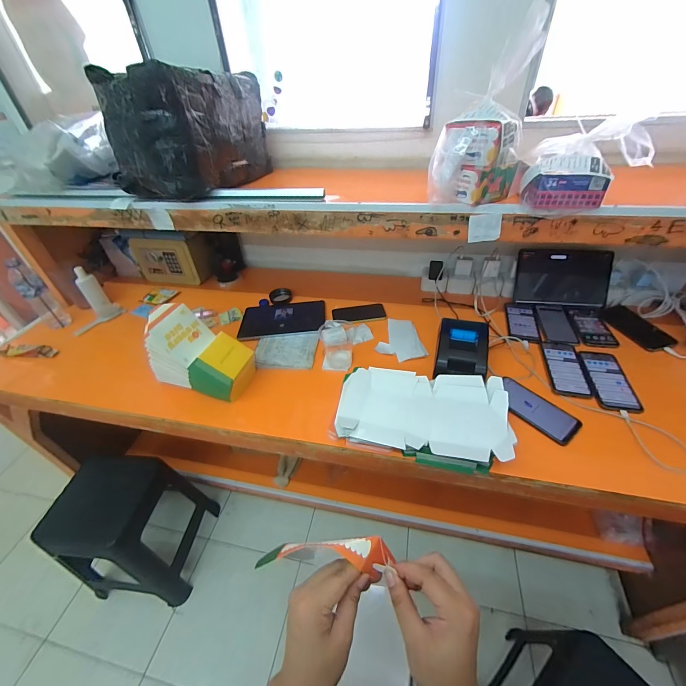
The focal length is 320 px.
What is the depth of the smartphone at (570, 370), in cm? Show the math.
Edge pixels: (540, 344), (591, 398)
True size across the view ≈ 17.4 cm
Size in the image = √((591 - 540)² + (398 - 344)²) = 74 px
Depth = focal length · true size / size in the image = 320 · 17.4 / 74 = 75.2 cm
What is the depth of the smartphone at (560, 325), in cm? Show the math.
Edge pixels: (536, 306), (578, 343)
True size across the view ≈ 15.5 cm
Size in the image = √((578 - 536)² + (343 - 306)²) = 56 px
Depth = focal length · true size / size in the image = 320 · 15.5 / 56 = 88.6 cm
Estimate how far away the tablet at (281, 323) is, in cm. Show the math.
Edge pixels: (240, 325), (325, 313)
True size across the view ≈ 25.9 cm
Size in the image = √((325 - 240)² + (325 - 313)²) = 86 px
Depth = focal length · true size / size in the image = 320 · 25.9 / 86 = 96.4 cm
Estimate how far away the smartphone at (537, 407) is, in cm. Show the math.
Edge pixels: (502, 382), (579, 430)
True size across the view ≈ 19.2 cm
Size in the image = √((579 - 502)² + (430 - 382)²) = 91 px
Depth = focal length · true size / size in the image = 320 · 19.2 / 91 = 67.5 cm
